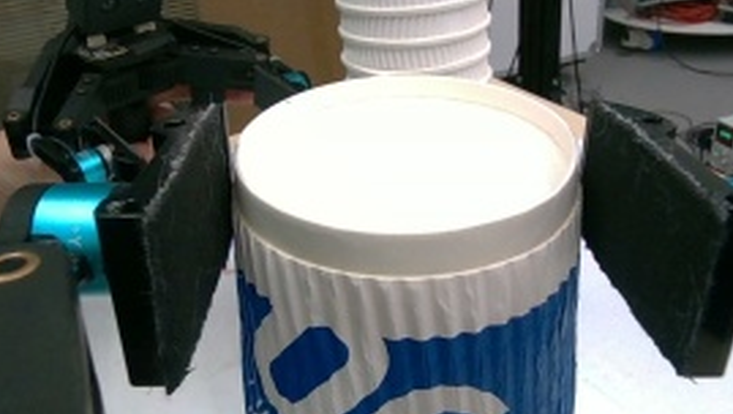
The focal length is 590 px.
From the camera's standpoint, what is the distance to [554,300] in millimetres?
92

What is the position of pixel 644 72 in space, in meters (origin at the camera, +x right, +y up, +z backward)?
(1.169, 0.569, -2.471)

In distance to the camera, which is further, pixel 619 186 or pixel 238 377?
pixel 238 377

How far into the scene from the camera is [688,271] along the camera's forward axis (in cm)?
8.1

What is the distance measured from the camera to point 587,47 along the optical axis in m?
2.409

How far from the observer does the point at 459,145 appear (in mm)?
101

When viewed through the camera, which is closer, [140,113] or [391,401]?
[391,401]

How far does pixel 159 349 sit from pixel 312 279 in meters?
0.022

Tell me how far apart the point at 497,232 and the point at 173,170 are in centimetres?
4.5

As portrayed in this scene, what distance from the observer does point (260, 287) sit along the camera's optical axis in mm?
92

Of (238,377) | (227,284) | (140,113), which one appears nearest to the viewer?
(140,113)

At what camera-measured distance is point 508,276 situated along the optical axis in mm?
84

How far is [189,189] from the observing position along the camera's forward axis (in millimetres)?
86

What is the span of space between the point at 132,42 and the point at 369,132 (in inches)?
9.12

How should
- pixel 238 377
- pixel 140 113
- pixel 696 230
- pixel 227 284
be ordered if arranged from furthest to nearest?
pixel 227 284 > pixel 238 377 > pixel 140 113 > pixel 696 230

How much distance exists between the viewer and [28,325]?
61 mm

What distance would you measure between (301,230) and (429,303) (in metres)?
0.020

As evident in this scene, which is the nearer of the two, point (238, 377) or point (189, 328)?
point (189, 328)

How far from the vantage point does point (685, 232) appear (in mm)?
80

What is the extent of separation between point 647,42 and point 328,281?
2.998m

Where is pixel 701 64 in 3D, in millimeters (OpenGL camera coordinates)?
(1417, 607, -2481)

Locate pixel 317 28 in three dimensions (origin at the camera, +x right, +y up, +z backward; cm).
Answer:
(-16.7, 60.5, -197.5)

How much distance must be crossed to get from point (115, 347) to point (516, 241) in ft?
1.218
